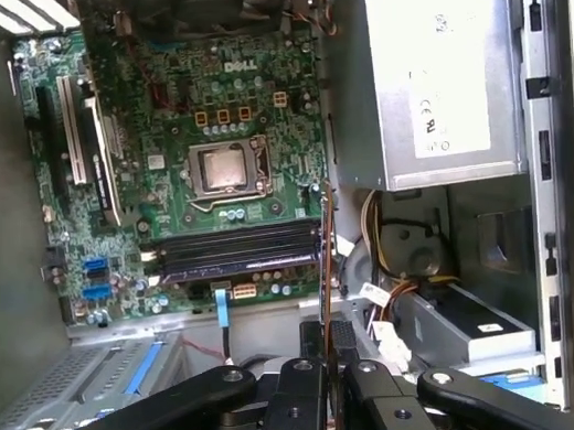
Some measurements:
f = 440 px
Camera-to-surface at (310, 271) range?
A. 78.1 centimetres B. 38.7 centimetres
B. 38.7 centimetres

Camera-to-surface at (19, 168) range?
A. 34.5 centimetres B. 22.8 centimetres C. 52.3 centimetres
A. 34.5 centimetres

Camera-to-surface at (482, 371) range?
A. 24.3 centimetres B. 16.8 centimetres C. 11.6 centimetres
A. 24.3 centimetres

